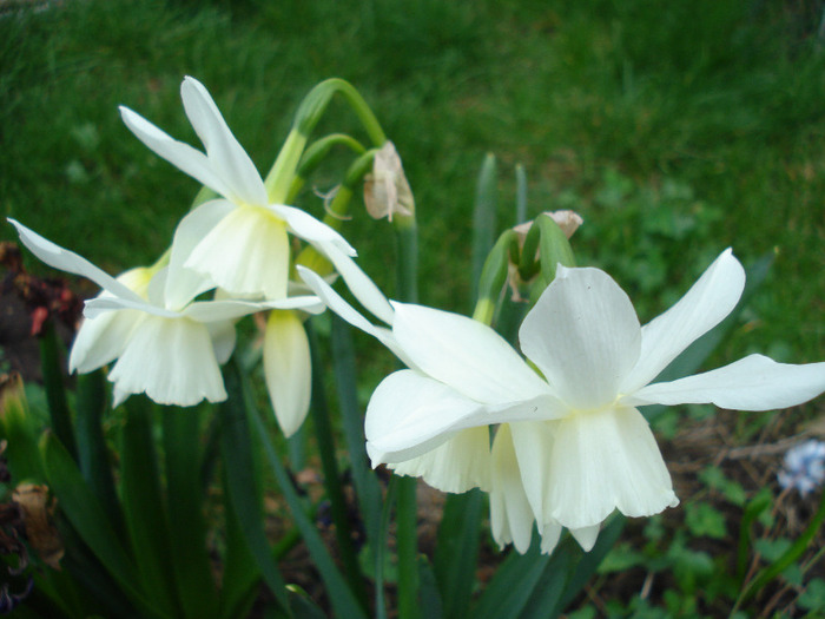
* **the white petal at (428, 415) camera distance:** 7 inches.
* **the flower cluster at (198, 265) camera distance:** 8 inches.
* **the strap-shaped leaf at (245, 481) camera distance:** 9 inches.
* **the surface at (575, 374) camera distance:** 7 inches.
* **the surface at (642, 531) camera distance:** 13 inches.
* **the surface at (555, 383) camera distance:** 7 inches.
